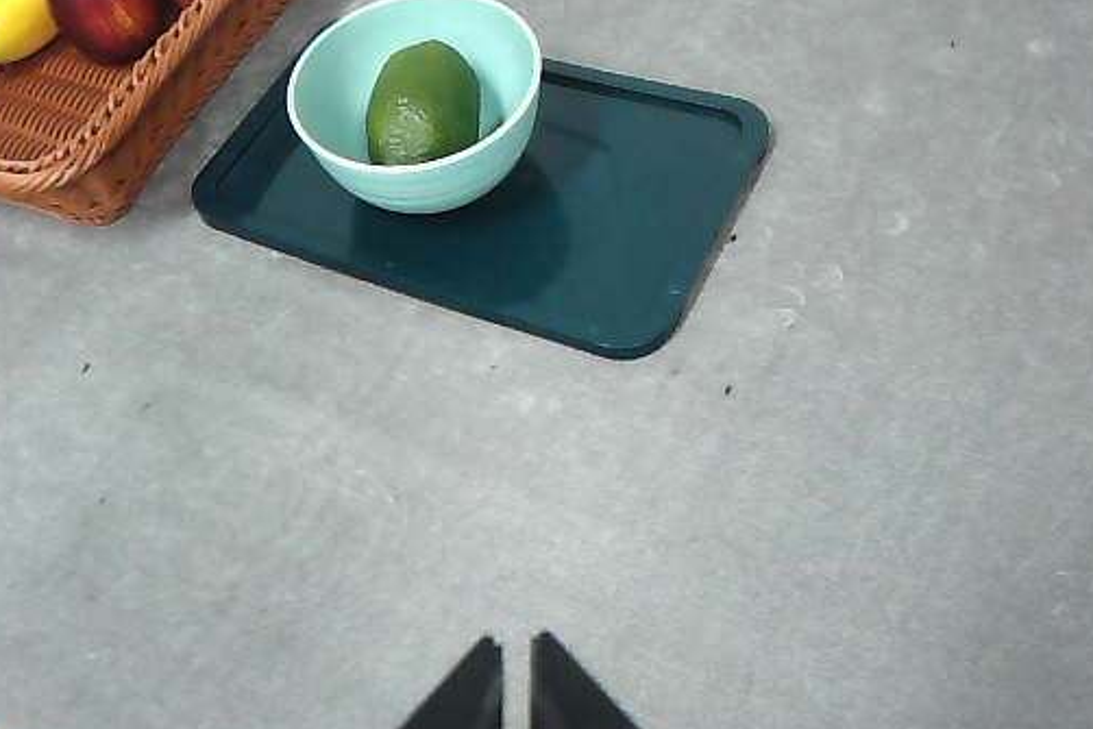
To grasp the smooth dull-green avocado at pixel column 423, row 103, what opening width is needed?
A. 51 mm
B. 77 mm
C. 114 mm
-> A
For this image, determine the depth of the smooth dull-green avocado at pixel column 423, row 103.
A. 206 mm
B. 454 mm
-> B
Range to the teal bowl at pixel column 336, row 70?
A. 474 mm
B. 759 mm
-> A
